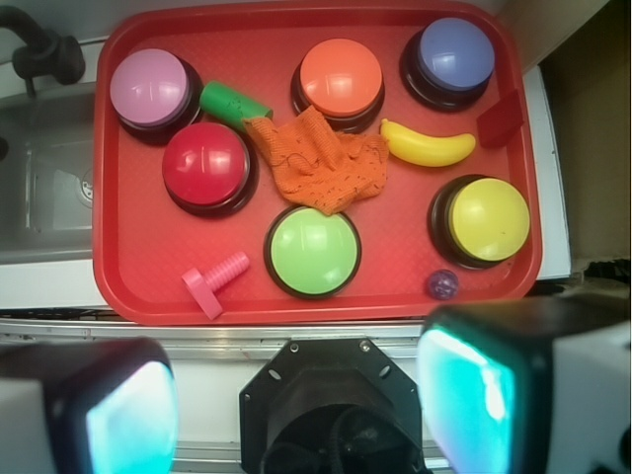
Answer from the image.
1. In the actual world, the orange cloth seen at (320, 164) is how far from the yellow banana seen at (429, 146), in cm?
9.7 centimetres.
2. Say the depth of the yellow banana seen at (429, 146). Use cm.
28.1 centimetres.
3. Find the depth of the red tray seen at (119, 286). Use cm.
28.6 centimetres.
